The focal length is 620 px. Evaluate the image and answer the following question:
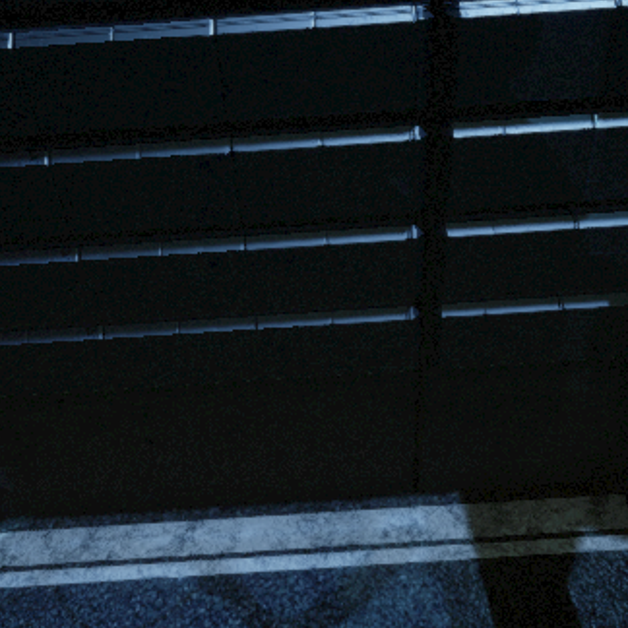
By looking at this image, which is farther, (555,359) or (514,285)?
(555,359)

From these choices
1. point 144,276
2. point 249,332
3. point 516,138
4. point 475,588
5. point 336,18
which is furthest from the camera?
point 475,588

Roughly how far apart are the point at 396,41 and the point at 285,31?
832mm

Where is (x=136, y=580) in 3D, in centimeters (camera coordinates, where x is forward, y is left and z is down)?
(754, 203, 299)

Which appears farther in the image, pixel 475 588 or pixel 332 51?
pixel 475 588

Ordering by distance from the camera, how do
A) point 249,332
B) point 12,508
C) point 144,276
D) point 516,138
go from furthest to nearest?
point 12,508 → point 249,332 → point 144,276 → point 516,138

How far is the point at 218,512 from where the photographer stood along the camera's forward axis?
26.7 feet

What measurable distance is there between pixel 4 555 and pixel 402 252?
20.1 feet

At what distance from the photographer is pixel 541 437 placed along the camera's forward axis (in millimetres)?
7551

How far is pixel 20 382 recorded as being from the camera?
6.49 m

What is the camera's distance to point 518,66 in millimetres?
4589

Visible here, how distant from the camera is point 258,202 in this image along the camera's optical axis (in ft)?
17.3

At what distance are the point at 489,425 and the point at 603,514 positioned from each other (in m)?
1.87

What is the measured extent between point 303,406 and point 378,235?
243cm

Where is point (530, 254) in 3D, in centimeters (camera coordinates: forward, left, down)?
(568, -199, -57)

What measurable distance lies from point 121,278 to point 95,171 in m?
1.08

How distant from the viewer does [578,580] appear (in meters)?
7.21

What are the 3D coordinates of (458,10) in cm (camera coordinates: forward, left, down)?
(436, -108, -226)

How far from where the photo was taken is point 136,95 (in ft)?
15.3

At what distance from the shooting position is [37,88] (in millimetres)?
4597

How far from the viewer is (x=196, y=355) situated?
249 inches

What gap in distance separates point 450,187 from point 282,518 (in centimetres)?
481

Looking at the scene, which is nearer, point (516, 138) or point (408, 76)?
point (408, 76)
